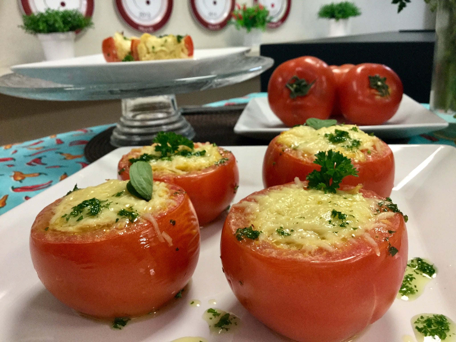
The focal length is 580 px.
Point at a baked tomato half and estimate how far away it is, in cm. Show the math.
Pixel: (116, 248)
Edges: (31, 257), (198, 240)
Apparent span = √((198 − 31)² + (257 − 240)²) = 168 px
Real span ≈ 9.1 cm
Distance from the camera = focal length × real span ÷ apparent span = 580 × 9.1 ÷ 168 = 31.4 cm
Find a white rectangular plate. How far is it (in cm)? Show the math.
Pixel: (127, 69)
Edges: (13, 70), (248, 49)
Apparent span = √((248 − 13)² + (70 − 49)²) = 236 px
Real span ≈ 23.4 cm
Distance from the camera = focal length × real span ÷ apparent span = 580 × 23.4 ÷ 236 = 57.5 cm
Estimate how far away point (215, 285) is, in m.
0.340
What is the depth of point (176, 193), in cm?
34.8
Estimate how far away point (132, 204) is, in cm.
32.4
